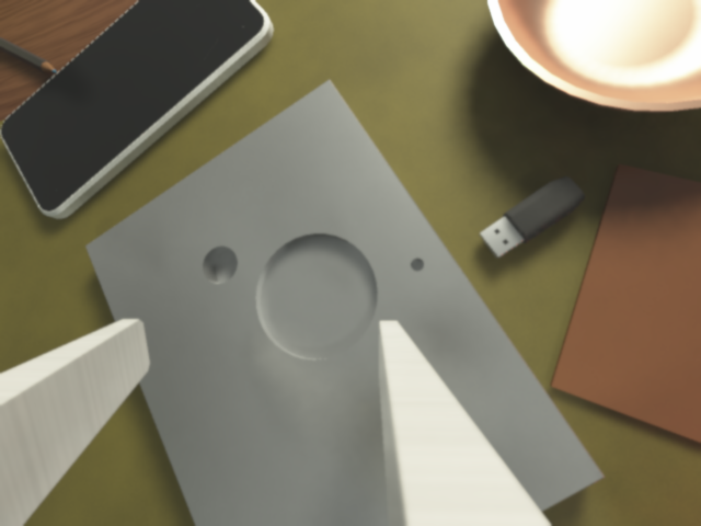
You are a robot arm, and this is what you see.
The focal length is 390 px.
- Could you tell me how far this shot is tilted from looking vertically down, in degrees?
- approx. 16°
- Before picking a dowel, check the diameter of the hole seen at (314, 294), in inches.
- approx. 2.0 inches
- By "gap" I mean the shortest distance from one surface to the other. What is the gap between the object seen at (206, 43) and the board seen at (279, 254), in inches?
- approx. 1.3 inches
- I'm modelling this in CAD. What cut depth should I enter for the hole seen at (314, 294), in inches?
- approx. 0.2 inches
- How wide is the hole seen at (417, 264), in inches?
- approx. 0.2 inches
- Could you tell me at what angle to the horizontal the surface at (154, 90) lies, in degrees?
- approx. 0°
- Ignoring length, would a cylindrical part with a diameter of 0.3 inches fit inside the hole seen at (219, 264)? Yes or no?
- yes
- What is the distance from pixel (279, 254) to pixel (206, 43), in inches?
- approx. 4.8 inches
